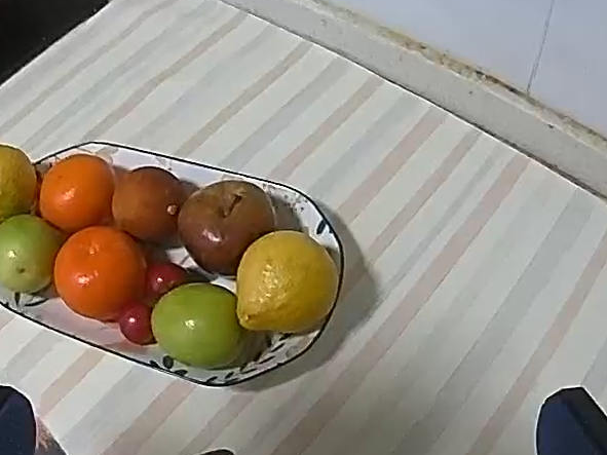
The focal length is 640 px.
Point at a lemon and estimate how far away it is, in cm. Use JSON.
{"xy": [285, 278], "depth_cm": 35.6}
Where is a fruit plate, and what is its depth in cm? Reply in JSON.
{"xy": [267, 352], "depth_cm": 39.1}
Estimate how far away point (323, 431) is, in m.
0.373
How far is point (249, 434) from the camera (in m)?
0.376
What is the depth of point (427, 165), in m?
0.480
